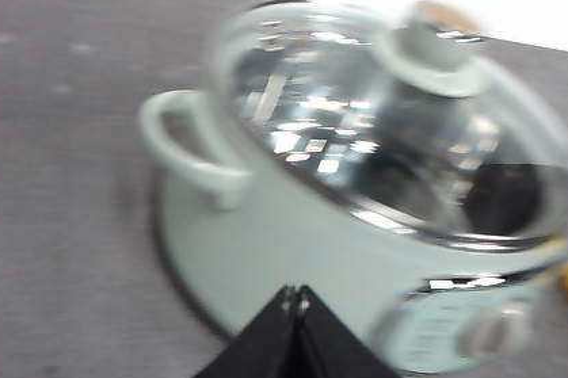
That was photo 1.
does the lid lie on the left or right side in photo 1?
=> Right.
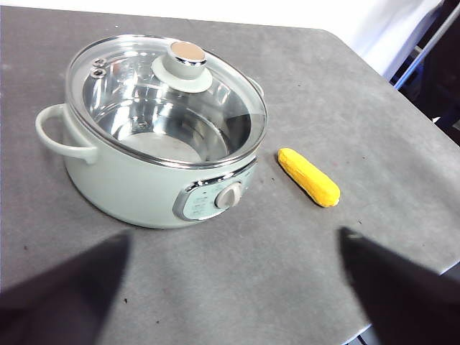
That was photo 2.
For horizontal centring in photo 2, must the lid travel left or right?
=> Right.
